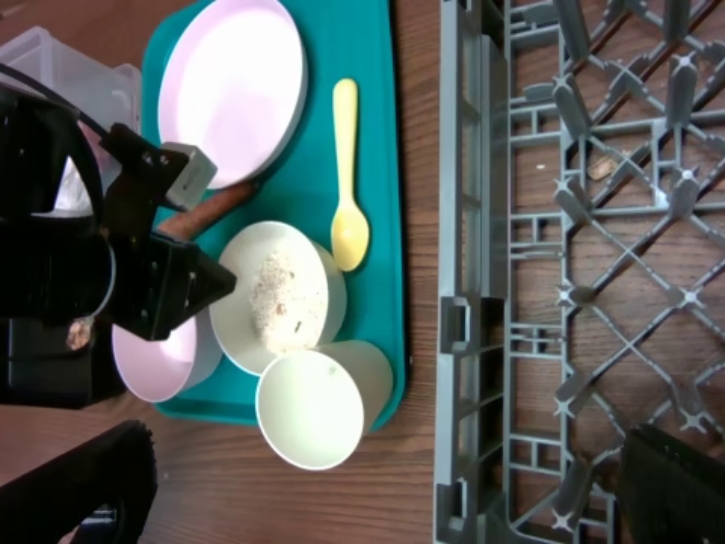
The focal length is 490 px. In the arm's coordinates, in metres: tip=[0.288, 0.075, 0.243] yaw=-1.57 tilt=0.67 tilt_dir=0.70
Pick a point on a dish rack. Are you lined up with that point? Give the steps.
Dish rack: pixel (724, 142)
Spot straight below the gripper: (562, 349)
Offset right in the picture ≈ 0.087 m
Offset up in the picture ≈ 0.113 m
Picture right, in the arm's axes = (cos(yaw), sin(yaw)) = (cos(-1.57), sin(-1.57)) = (0.001, -1.000)
Picture up, in the arm's axes = (-sin(yaw), cos(yaw)) = (1.000, 0.001)
Move = offset right × picture right + offset up × picture up = 0.087 × (0.001, -1.000) + 0.113 × (1.000, 0.001) = (0.113, -0.087) m
Goal = tip + move = (0.288, 0.075) + (0.113, -0.087) = (0.401, -0.012) m
Length of the move = √(0.113² + (-0.087)²) = 0.143 m
Lined up (within 0.02 m)? 0.143 ≥ 0.02, so no
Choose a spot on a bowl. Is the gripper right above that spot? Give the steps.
Bowl: pixel (271, 242)
Spot straight below the gripper: (562, 349)
Offset right in the picture ≈ -0.228 m
Offset up in the picture ≈ 0.078 m
Picture right, in the arm's axes = (cos(yaw), sin(yaw)) = (cos(-1.57), sin(-1.57)) = (0.001, -1.000)
Picture up, in the arm's axes = (-sin(yaw), cos(yaw)) = (1.000, 0.001)
Move = offset right × picture right + offset up × picture up = -0.228 × (0.001, -1.000) + 0.078 × (1.000, 0.001) = (0.078, 0.228) m
Goal = tip + move = (0.288, 0.075) + (0.078, 0.228) = (0.366, 0.303) m
Length of the move = √(0.078² + 0.228²) = 0.241 m
Lined up (within 0.02 m)? 0.241 ≥ 0.02, so no
